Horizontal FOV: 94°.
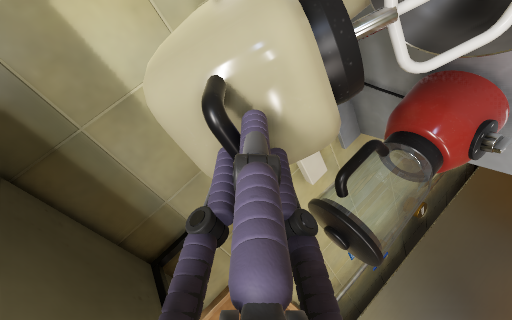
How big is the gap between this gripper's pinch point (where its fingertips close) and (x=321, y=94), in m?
0.056

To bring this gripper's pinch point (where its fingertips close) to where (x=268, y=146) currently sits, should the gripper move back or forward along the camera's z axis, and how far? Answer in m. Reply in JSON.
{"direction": "back", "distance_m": 0.026}

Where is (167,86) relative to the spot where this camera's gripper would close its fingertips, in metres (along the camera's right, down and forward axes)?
(-0.050, -0.041, 0.008)

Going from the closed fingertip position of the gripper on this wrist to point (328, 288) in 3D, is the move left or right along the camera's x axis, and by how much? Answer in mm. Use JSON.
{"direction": "right", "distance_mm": 28}

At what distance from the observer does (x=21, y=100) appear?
1.158 feet

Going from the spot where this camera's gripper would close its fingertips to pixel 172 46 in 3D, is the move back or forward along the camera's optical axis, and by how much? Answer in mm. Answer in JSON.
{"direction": "forward", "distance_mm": 19}

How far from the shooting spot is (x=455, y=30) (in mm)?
279

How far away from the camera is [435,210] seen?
1.503 metres

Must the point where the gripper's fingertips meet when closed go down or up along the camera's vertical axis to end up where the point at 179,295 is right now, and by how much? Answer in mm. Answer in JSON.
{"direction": "down", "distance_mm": 49}

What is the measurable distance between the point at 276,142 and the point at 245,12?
0.076 meters

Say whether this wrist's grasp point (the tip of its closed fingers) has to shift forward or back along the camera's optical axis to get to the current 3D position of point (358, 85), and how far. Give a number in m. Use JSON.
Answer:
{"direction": "forward", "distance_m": 0.035}

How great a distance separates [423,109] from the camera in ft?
1.373

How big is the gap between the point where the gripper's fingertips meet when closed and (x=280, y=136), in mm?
32

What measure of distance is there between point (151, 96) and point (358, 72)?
0.132m

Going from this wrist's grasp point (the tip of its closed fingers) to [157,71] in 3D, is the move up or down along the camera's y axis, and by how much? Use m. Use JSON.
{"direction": "up", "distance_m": 0.051}

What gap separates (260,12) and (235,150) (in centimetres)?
7.3

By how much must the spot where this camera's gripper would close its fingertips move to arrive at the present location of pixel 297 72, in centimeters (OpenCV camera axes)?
(2.4, -4.6, 0.0)

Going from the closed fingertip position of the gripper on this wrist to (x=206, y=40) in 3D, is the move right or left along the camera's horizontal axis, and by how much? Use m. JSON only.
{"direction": "left", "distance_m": 0.026}

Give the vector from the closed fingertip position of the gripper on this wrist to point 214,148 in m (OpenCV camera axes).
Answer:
(-0.026, -0.006, 0.028)

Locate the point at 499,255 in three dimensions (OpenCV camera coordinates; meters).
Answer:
(0.994, 0.390, 0.975)
